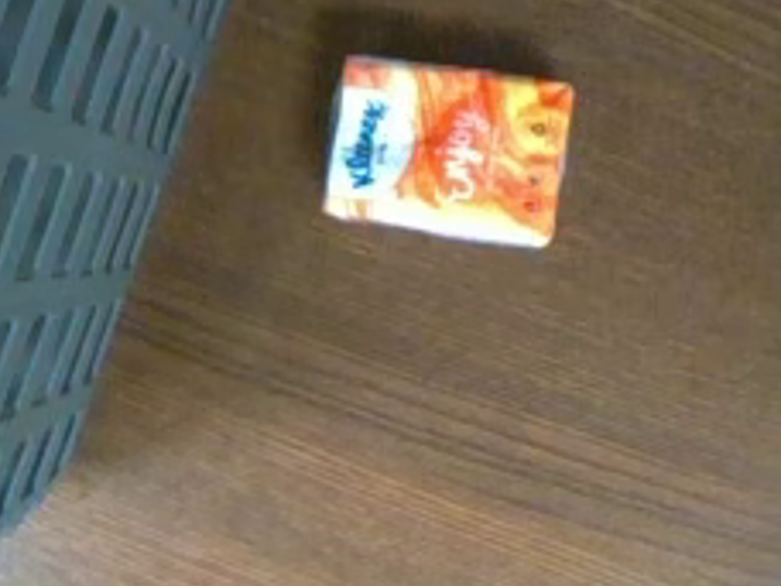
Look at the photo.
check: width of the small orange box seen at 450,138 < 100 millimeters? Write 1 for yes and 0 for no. 1
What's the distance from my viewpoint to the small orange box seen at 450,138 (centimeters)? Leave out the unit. 35.7
